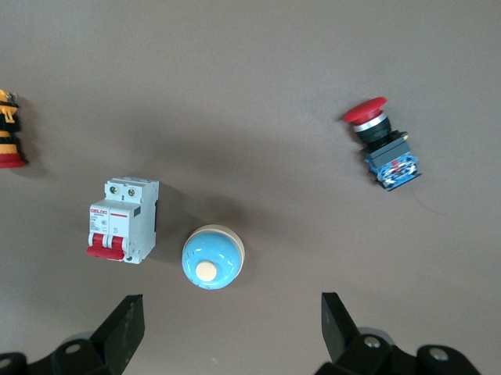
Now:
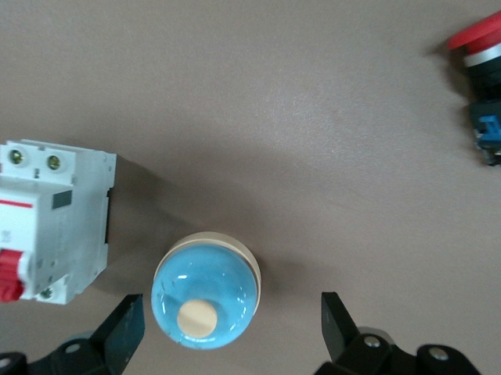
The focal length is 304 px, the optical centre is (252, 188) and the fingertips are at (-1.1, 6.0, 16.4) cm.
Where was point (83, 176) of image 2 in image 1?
[145, 198]
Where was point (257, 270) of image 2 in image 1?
[241, 247]
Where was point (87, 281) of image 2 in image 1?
[147, 252]
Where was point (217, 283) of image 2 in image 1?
[217, 253]
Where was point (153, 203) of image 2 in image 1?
[181, 208]
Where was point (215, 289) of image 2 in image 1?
[216, 256]
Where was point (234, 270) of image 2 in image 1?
[227, 247]
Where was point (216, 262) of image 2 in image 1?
[217, 242]
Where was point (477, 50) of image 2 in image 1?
[359, 124]
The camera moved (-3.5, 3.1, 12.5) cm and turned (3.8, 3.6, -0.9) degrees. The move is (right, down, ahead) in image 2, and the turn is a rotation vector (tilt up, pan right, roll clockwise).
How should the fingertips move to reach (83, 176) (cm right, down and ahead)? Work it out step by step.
Same point in image 1: (145, 198)
Lens distortion: small
Without the rotation = (145, 198) rotated by (-3.8, -3.6, 0.9) degrees = (122, 217)
Shift in y = 217 - 176 = 41 px
Pixels from centre = 217 - 188 = 29 px
Depth = (focal length × move down - pixels from centre × move ahead) / shift = (304 × 3.1 - 29 × 12.5) / 41 = (942.4 - 362.5) / 41 = 579.9 / 41 = 14.1 cm
Right of the camera = (x - centre x) × depth / focal length = (83 - 252) × 14.1 / 304 = -7.8 cm
Down from the camera = (y - centre y) × depth / focal length = (176 - 188) × 14.1 / 304 = -0.6 cm
From the fingertips = (right, down, depth) - fingertips = (-7.8, -0.6, 14.1) - (-1.1, 6.0, 16.4) = (-6.7, -6.6, -2.3) cm
Would closing now pinch that exact spot? no
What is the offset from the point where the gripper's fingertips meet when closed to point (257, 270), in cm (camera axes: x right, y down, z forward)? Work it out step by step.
Same point in image 1: (241, 247)
Lens distortion: small
Without the rotation = (241, 247) rotated by (-3.8, -3.6, 0.9) degrees = (220, 268)
Shift in x = 220 - 257 = -37 px
Pixels from centre = 220 - 252 = -32 px
Depth = (focal length × move right - pixels from centre × move ahead) / shift = (304 × (-3.5) - (-32) × 12.5) / (-37) = (-1064 - (-400)) / (-37) = -664 / (-37) = 17.9 cm
Right of the camera = (x - centre x) × depth / focal length = (257 - 252) × 17.9 / 304 = 0.3 cm
Down from the camera = (y - centre y) × depth / focal length = (270 - 188) × 17.9 / 304 = 4.8 cm
From the fingertips = (right, down, depth) - fingertips = (0.3, 4.8, 17.9) - (-1.1, 6.0, 16.4) = (1.4, -1.2, 1.5) cm
Would closing now pinch that exact spot? no
